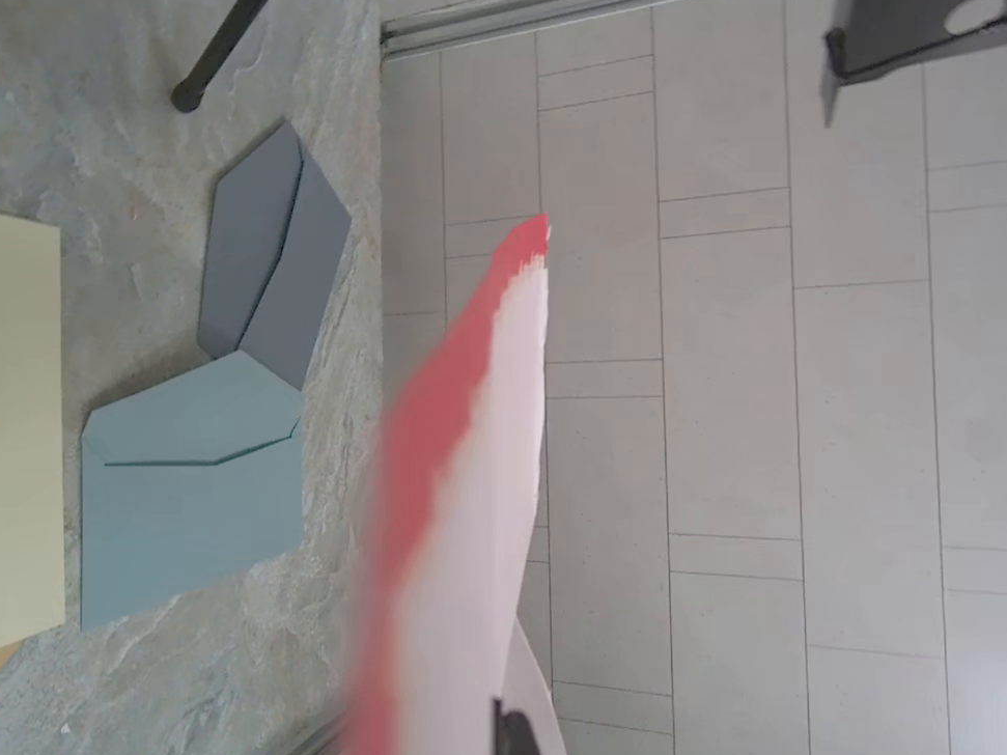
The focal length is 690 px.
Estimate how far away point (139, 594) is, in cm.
46.1
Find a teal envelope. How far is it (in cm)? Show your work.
Location: (188, 451)
Edges: (144, 390), (218, 579)
Size in the image = sqrt((218 - 144)^2 + (579 - 390)^2) = 203 px
True size ≈ 15.2 cm
Depth = focal length * true size / size in the image = 690 * 15.2 / 203 = 51.7 cm
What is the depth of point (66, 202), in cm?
42.0
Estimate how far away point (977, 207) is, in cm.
64.4
